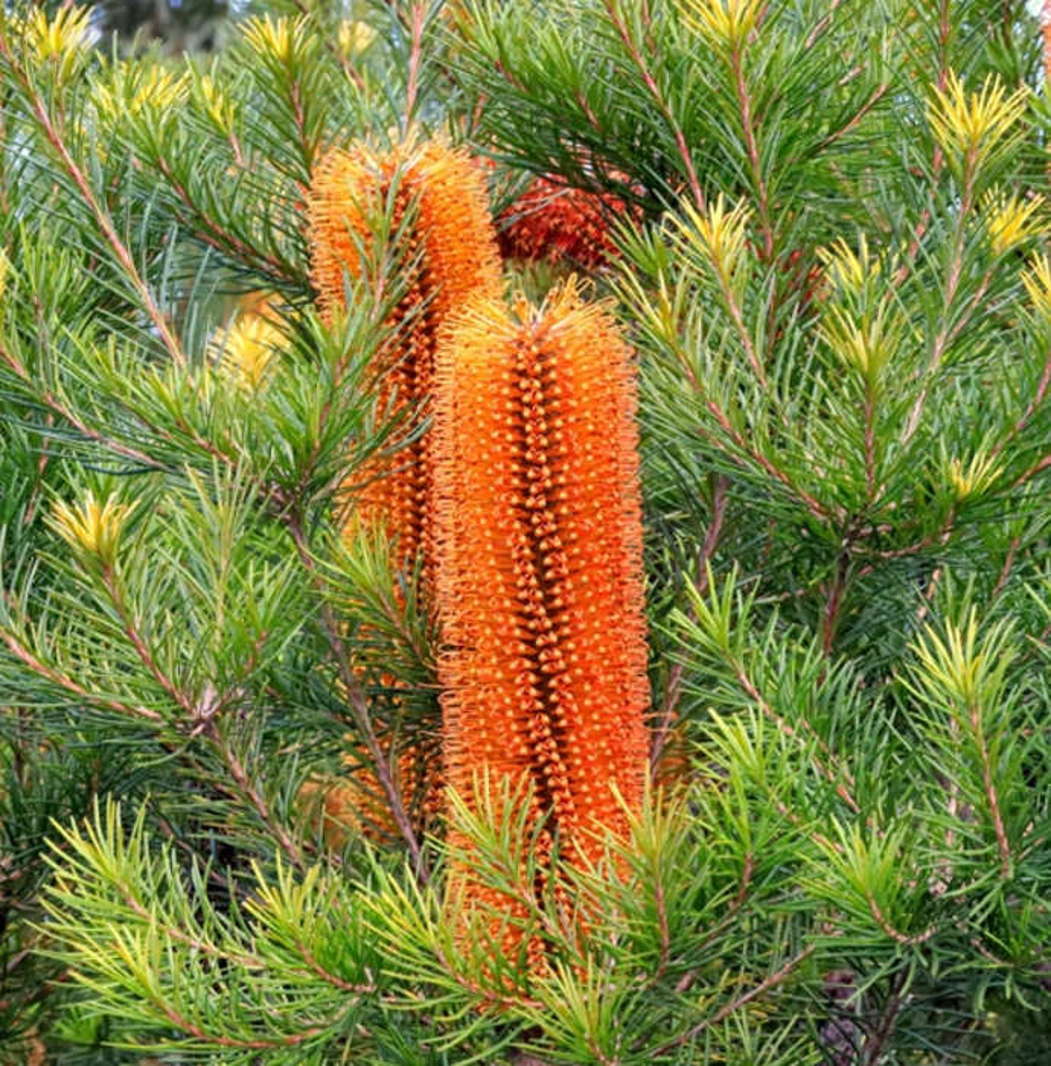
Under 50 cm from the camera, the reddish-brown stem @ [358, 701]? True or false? False
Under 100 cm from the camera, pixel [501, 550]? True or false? True
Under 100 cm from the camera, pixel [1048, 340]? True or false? True
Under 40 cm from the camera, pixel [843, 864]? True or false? False
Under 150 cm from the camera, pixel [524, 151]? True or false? True
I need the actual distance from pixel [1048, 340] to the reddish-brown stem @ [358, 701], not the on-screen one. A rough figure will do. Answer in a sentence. Pixel [1048, 340] and the reddish-brown stem @ [358, 701] are 23 cm apart.
